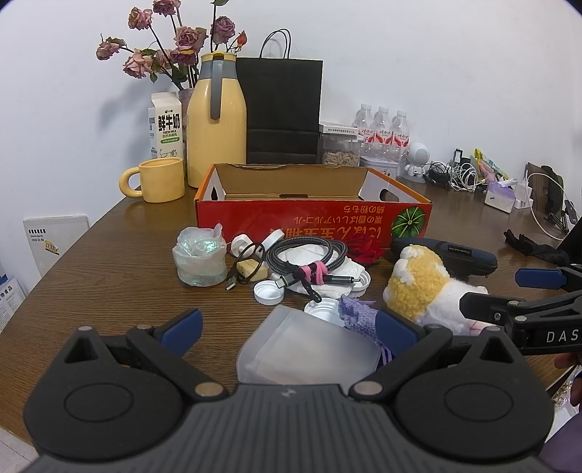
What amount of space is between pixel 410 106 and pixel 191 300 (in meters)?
0.887

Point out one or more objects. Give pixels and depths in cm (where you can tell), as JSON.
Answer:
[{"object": "open red box", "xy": [313, 218], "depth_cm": 33.5}, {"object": "frosted plastic container", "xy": [306, 349], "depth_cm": 16.2}, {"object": "coiled grey cable", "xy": [306, 255]}, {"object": "yellow mug", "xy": [160, 180], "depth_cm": 48.2}, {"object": "black paper bag", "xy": [282, 109], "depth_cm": 65.2}, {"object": "milk carton", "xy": [166, 126], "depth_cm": 57.6}]

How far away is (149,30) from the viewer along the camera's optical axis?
0.564 meters

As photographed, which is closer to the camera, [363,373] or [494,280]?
[363,373]

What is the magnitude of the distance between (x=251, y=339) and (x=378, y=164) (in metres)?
0.683

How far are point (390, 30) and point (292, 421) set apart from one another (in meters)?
0.992

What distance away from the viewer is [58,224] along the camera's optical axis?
2.627ft

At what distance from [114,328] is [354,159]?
2.255ft

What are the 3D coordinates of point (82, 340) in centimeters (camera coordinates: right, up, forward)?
(-7.3, -3.4, 7.0)

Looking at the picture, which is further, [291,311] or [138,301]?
[138,301]

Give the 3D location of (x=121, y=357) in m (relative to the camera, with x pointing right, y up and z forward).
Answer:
(-0.062, -0.042, 0.080)

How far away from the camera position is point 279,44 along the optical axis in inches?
25.60

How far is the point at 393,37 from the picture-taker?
2.129 feet

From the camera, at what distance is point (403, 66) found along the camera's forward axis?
699 millimetres

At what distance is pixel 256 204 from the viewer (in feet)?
1.030

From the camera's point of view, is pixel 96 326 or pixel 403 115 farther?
pixel 403 115

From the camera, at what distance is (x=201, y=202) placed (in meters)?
0.301

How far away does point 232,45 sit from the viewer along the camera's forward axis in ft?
1.615
